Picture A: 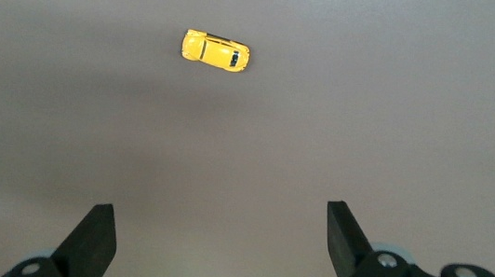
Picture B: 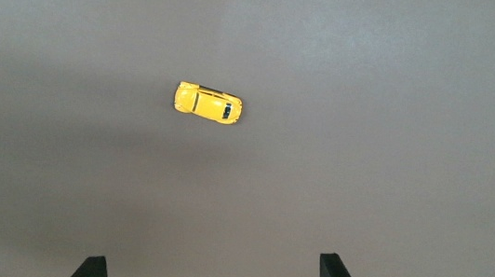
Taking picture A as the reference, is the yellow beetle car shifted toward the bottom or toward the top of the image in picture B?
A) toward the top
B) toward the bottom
B
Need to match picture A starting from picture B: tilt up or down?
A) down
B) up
A
